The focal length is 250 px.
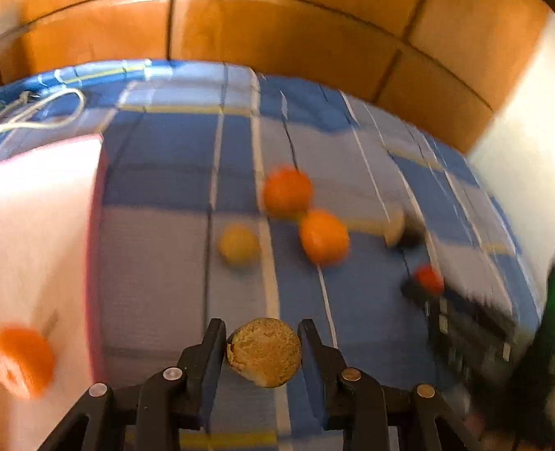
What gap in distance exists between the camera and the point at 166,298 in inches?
5.38

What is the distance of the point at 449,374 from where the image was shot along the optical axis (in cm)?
15.0

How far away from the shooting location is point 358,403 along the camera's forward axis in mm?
57

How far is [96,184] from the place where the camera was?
14.1cm

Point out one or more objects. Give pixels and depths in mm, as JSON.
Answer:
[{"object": "pink-rimmed box", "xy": [91, 235], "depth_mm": 121}, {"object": "round brown fruit", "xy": [265, 352], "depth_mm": 98}]

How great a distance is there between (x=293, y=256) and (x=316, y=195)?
7.5 cm

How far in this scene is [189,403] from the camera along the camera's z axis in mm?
59

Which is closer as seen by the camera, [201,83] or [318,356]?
[318,356]

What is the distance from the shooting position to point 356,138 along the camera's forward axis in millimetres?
304

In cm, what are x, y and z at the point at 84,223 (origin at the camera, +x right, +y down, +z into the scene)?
(-13.9, -0.6, 14.5)

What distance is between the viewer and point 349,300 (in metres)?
0.17

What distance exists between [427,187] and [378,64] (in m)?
0.26

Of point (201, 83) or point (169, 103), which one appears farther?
point (201, 83)

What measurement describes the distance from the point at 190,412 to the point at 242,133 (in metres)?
0.26

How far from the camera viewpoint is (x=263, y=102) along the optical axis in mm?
300

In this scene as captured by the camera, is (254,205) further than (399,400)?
Yes

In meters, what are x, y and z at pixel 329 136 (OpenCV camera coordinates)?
(0.067, -0.115, 0.307)

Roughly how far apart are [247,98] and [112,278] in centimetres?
26.3
